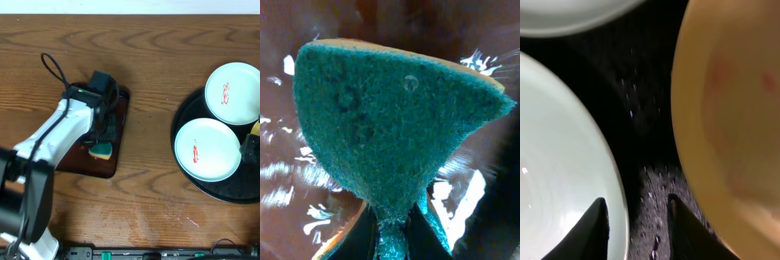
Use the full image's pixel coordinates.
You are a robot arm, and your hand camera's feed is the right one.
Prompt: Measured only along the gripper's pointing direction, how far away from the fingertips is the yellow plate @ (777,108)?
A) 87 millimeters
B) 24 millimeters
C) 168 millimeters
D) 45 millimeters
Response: B

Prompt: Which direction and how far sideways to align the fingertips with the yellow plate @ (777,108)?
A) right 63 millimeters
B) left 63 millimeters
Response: A

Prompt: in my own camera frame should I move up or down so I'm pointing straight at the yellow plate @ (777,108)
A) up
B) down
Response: A

